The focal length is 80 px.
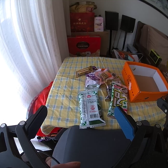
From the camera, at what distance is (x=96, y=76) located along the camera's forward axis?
0.326 metres

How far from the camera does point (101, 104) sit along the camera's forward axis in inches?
10.75

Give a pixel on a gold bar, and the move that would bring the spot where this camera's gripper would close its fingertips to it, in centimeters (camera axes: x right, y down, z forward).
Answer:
[84, 71], offset (0.9, -9.1, 22.9)

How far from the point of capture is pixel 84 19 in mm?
548

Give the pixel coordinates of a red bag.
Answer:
(42, 97)

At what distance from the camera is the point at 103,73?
1.084 ft

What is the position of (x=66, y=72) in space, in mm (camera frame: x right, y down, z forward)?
(-88, -57, 398)

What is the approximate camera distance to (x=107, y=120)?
231mm

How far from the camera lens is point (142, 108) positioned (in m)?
0.247

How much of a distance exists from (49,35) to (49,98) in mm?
299

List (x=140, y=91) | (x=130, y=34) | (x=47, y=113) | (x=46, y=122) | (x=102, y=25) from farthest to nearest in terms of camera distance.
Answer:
(x=130, y=34) → (x=102, y=25) → (x=47, y=113) → (x=46, y=122) → (x=140, y=91)

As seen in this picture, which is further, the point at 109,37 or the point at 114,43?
the point at 114,43

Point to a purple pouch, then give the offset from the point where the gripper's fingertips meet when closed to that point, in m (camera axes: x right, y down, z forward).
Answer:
[92, 80], offset (0.039, -0.048, 0.185)

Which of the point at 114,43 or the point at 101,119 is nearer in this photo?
the point at 101,119

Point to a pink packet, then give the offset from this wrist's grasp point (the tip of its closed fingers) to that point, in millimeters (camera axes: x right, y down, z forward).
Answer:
[103,75], offset (89, -68, 194)

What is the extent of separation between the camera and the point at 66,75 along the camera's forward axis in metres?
0.386

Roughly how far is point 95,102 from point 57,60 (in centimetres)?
33.4

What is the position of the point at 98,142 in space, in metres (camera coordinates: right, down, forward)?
(0.043, 0.161, 0.175)

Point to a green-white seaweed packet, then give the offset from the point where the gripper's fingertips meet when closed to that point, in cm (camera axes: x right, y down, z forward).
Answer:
(118, 99), offset (12.9, 2.2, 12.9)

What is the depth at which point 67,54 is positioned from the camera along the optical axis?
594 mm

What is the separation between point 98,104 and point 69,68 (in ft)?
0.833

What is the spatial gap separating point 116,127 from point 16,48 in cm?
51.4

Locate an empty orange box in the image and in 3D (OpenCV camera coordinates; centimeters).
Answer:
[130,83], at (18.6, -0.4, 28.1)
